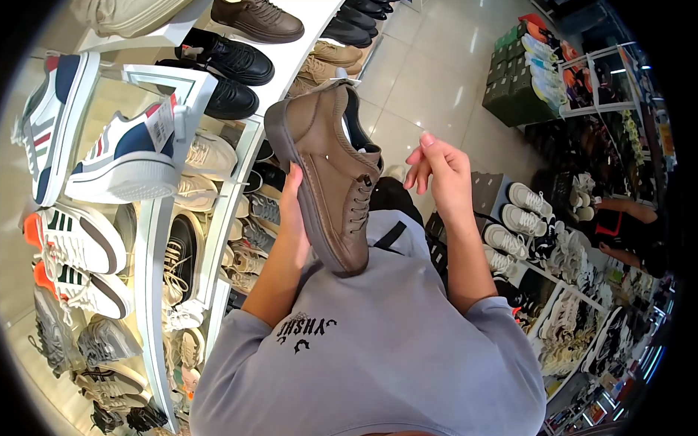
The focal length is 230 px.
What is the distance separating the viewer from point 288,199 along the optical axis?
28.9 cm

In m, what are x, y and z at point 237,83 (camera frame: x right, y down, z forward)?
(-0.255, -0.318, 0.418)

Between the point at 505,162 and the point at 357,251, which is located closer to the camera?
the point at 357,251

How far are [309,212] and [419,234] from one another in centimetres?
36.1

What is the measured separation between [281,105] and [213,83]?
121 millimetres

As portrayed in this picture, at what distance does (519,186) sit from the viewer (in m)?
0.837

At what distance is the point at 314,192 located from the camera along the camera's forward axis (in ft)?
0.959

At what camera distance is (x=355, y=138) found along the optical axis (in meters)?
0.296

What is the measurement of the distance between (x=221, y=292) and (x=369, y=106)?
4.387 ft

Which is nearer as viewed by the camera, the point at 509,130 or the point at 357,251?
the point at 357,251

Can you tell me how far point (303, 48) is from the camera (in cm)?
48.1

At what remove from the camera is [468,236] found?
0.271 m

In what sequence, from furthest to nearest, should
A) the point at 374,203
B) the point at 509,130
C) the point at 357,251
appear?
the point at 509,130 → the point at 374,203 → the point at 357,251

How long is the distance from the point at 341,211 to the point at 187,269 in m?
0.509

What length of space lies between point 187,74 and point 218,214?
40.5 centimetres

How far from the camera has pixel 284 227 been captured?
0.310 m

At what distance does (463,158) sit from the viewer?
0.246 m

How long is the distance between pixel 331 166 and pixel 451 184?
0.142m

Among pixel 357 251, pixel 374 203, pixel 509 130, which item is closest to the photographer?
pixel 357 251

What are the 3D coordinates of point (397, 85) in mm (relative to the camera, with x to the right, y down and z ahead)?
(332, -880, 1315)

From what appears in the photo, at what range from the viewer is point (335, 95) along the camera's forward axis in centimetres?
23.2

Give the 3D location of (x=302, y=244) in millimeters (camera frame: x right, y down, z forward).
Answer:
(-68, 38, 330)
